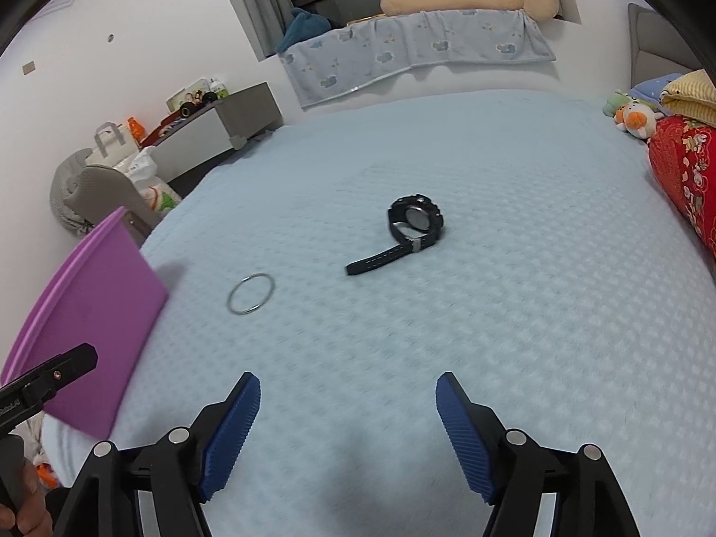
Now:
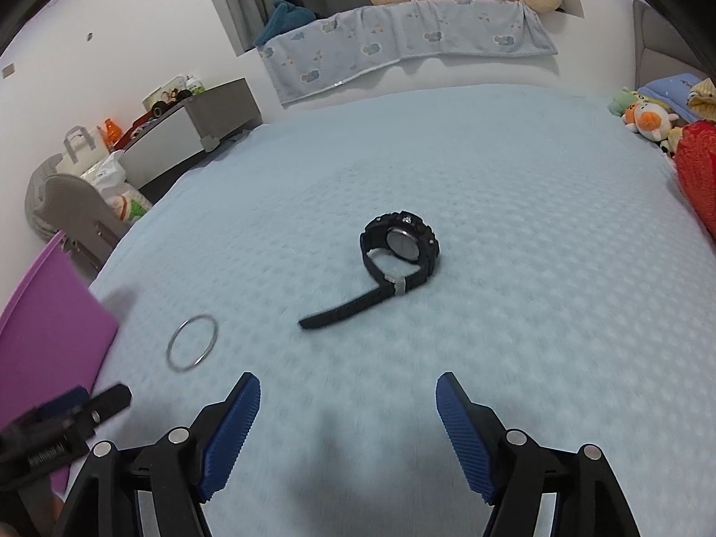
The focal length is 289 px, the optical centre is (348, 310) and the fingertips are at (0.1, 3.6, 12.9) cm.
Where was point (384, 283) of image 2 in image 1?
[405, 242]
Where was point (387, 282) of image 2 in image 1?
[407, 241]
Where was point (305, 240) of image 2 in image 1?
[342, 218]
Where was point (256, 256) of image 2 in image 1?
[302, 230]
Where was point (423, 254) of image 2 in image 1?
[432, 224]
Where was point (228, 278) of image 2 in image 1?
[278, 247]
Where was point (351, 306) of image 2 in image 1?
[382, 258]
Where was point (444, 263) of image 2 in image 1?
[448, 231]
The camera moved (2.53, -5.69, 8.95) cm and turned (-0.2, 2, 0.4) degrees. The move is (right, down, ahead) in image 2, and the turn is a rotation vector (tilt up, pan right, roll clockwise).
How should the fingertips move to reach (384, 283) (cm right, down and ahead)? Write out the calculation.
In image 1: (405, 242)
Lens distortion: small
Without the rotation = (405, 242) rotated by (0.2, -2, -0.4) degrees = (394, 241)
Disparity in y = 241 - 283 = -42 px
Pixels from centre = 241 - 310 = -69 px
Depth = (focal length * move down - pixels from centre * move ahead) / disparity = (289 * (-5.69) - (-69) * 8.95) / (-42) = (-1644.41 - (-617.55)) / (-42) = -1026.86 / (-42) = 24.4 cm
Right of the camera = (x - centre x) * depth / focal length = (384 - 348) * 24.4 / 289 = 3.0 cm
Down from the camera = (y - centre y) * depth / focal length = (283 - 310) * 24.4 / 289 = -2.3 cm
From the fingertips = (right, down, depth) - fingertips = (3.0, -2.3, 24.4) - (0.1, 3.6, 12.9) = (2.9, -5.9, 11.5) cm
If I closed now, would that point be between the fingertips? no
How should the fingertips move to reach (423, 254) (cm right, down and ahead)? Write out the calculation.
In image 1: (432, 224)
Lens distortion: too large to triangulate
Estimated depth: about 23.4 cm
Right of the camera: about 6.3 cm
Down from the camera: about -4.7 cm
From the fingertips = (right, down, depth) - fingertips = (6.3, -4.7, 23.4) - (0.1, 3.6, 12.9) = (6.2, -8.3, 10.5) cm
If I closed now, would that point be between the fingertips? no
